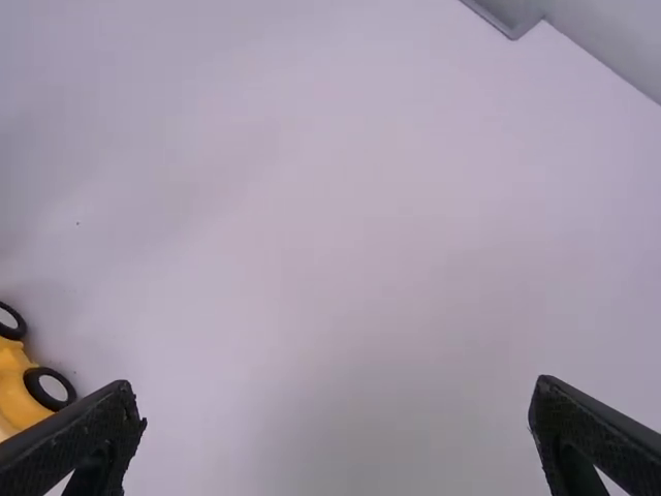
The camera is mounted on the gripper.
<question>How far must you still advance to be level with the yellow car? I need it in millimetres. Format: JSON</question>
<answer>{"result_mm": 68}</answer>
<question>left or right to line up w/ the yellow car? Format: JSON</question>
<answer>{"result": "left"}</answer>
